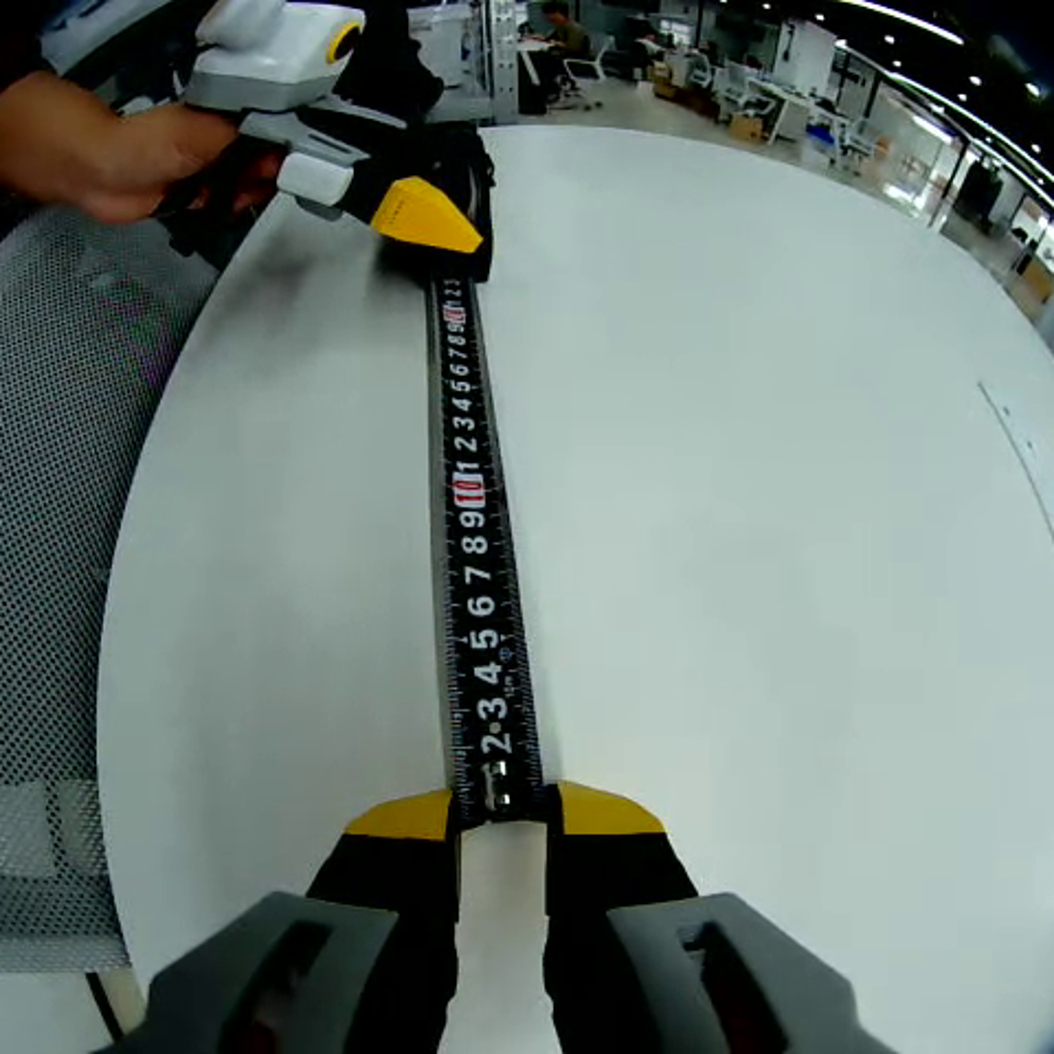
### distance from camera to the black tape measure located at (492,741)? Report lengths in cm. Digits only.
11.0

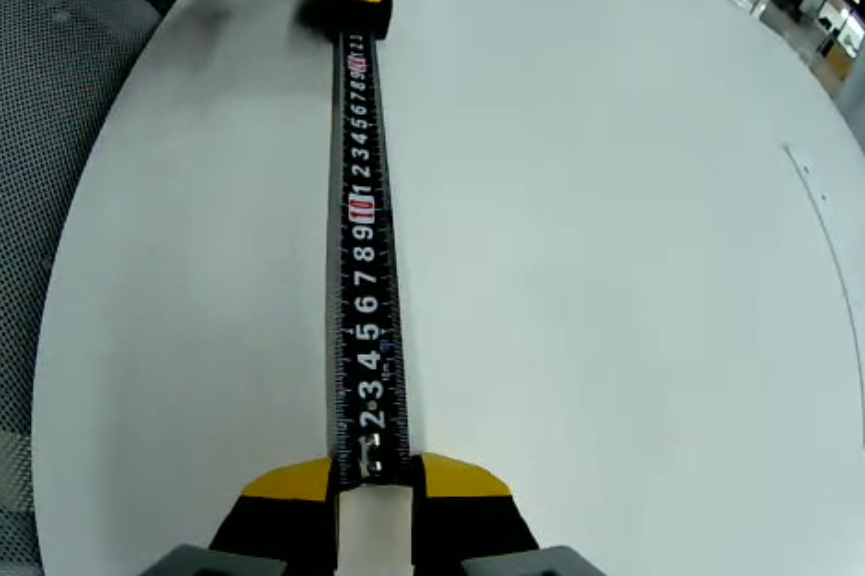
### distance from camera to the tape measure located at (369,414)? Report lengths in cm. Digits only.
11.2

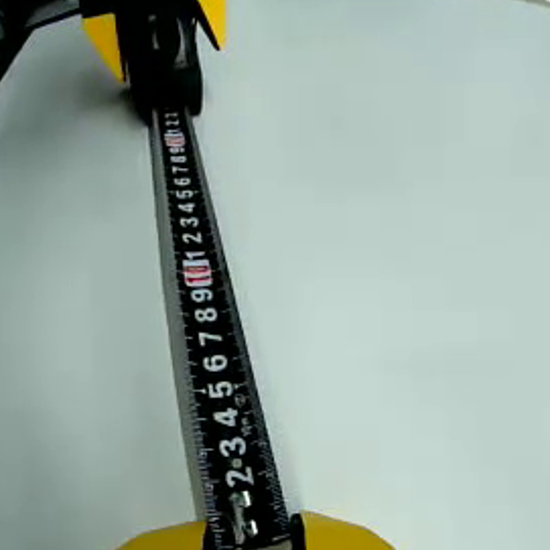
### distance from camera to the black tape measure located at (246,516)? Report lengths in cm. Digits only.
11.5

